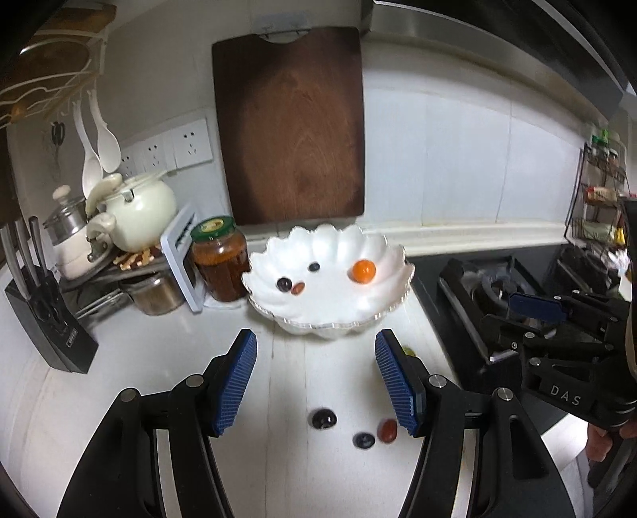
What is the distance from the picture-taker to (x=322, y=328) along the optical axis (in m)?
0.301

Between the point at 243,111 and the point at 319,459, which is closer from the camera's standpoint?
the point at 319,459

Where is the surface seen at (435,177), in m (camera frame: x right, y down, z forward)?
(0.269, -0.209, 0.475)

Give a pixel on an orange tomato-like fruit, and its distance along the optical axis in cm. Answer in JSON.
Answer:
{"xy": [363, 271], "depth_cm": 43.8}

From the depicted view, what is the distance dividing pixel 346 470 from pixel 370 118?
558 mm

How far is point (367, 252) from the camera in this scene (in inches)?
19.45

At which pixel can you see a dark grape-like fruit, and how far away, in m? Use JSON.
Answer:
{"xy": [323, 418], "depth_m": 0.245}

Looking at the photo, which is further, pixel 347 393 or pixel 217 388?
pixel 347 393

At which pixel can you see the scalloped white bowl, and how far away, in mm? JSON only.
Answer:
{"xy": [331, 315], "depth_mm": 395}

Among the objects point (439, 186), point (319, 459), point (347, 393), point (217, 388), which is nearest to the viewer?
point (217, 388)

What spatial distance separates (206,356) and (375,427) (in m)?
0.271

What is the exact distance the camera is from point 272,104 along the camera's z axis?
355 mm

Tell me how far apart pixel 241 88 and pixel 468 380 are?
0.589 metres

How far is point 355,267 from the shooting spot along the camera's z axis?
446 millimetres

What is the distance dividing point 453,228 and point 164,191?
0.651 m

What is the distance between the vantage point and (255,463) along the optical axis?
0.215 meters

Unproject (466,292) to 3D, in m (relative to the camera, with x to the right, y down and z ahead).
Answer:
(0.246, 0.036, 0.345)

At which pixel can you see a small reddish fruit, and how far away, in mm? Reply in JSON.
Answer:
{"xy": [297, 288], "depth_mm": 437}

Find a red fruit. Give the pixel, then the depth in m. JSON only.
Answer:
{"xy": [387, 431], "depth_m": 0.228}

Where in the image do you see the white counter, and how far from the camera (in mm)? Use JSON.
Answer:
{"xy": [120, 379], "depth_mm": 297}

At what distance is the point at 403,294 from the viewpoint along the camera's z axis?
0.340m

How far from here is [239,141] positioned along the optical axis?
39.0 cm

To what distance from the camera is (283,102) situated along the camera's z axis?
353 mm
